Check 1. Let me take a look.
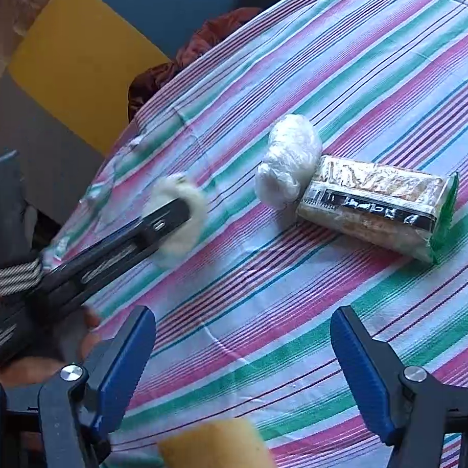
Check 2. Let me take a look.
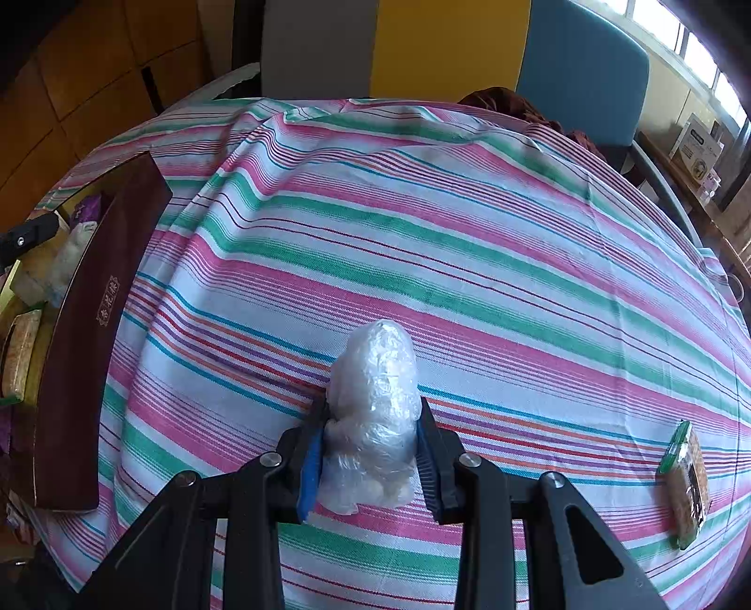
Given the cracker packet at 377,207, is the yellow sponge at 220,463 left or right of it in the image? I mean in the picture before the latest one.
Left.

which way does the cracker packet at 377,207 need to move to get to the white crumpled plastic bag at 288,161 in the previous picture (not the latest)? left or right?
Left.

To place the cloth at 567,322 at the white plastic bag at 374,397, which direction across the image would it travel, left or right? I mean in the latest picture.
Left.

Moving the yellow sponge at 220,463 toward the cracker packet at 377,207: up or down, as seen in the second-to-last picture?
Up.

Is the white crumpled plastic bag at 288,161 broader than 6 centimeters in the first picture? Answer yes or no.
No.

